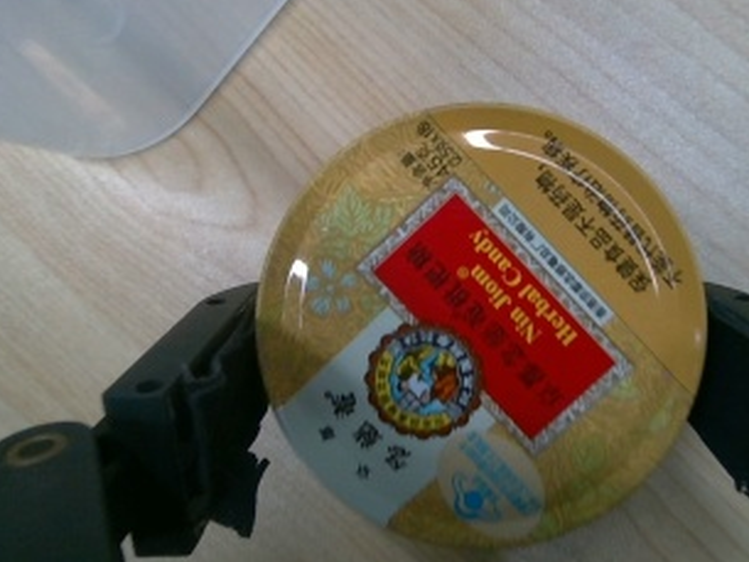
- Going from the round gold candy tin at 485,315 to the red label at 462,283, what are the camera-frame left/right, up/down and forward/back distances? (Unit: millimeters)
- 3 millimeters to the left / 5 millimeters up / 0 millimeters forward
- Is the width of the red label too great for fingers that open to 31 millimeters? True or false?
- False
